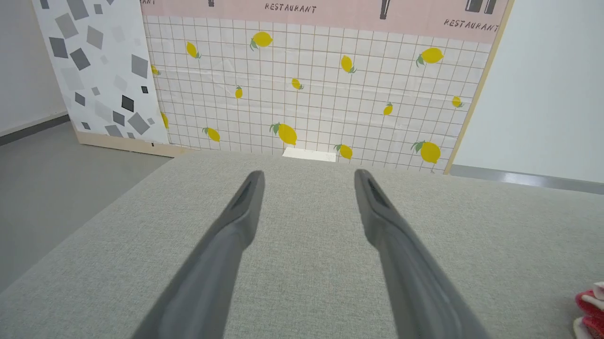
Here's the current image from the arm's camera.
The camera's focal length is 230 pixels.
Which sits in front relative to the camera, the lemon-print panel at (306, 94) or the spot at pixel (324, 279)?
the spot at pixel (324, 279)
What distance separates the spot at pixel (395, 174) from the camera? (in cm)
44.0cm
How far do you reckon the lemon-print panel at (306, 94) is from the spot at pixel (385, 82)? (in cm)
29.1cm
